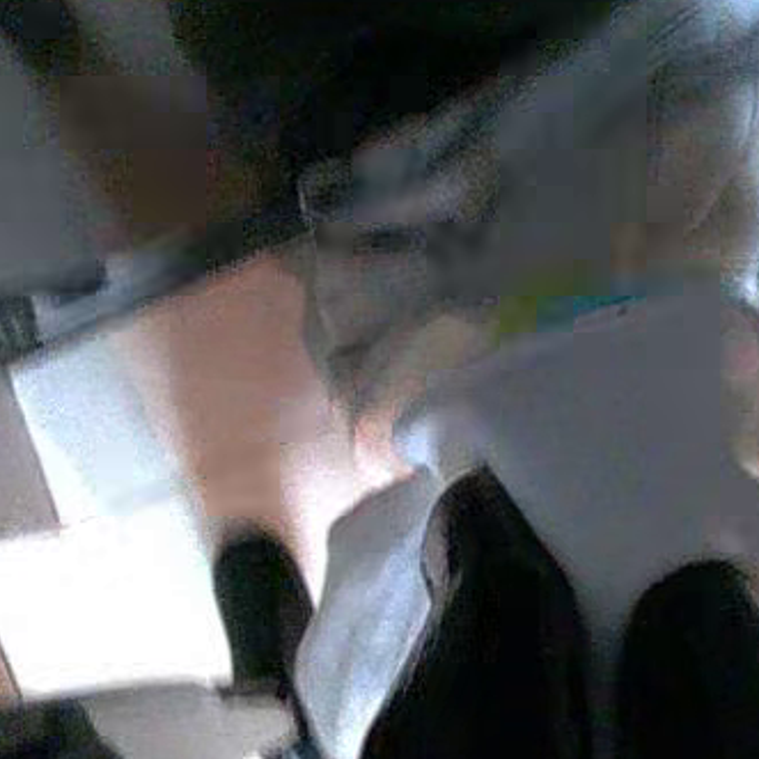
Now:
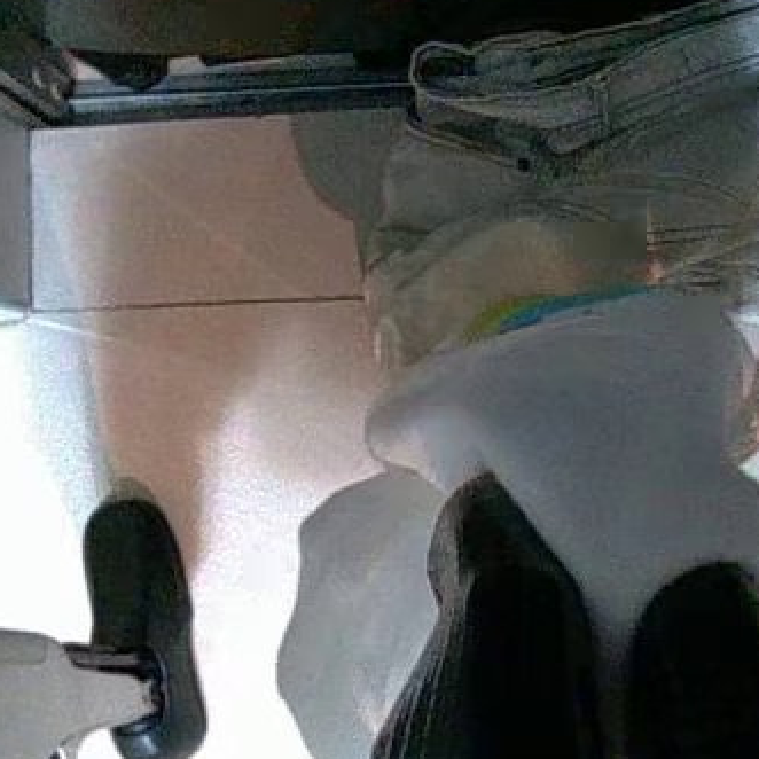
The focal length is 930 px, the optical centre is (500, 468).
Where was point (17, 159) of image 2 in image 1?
[1, 397]
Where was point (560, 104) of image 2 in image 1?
[446, 182]
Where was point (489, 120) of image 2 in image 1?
[389, 220]
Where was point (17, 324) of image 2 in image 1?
[52, 542]
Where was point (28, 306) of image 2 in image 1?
[56, 525]
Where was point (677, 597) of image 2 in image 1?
on the gripper
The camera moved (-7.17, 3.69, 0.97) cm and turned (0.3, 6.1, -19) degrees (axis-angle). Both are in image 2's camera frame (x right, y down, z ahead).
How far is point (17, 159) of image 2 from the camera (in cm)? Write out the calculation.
In image 1: (1, 397)
Lens distortion: small
Corrected for the turn = (1, 397) rotated by (-0.3, -6.1, 19) degrees = (-78, 212)
Disparity in x = -78 - 17 = -95 px
Pixels from centre = -78 - 500 = -578 px
Depth = (focal length * move right - pixels from centre * move ahead) / disparity = (930 * (-7.17) - (-578) * 0.97) / (-95) = (-6668.1 - (-560.66)) / (-95) = -6107.44 / (-95) = 64.3 cm
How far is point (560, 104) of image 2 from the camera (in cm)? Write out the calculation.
In image 1: (446, 182)
Lens distortion: small
Corrected for the turn = (446, 182) rotated by (-0.3, -6.1, 19) degrees = (444, 167)
Disparity in x = 444 - 560 = -116 px
Pixels from centre = 444 - 500 = -56 px
Depth = (focal length * move right - pixels from centre * move ahead) / disparity = (930 * (-7.17) - (-56) * 0.97) / (-116) = (-6668.1 - (-54.32)) / (-116) = -6613.78 / (-116) = 57.0 cm
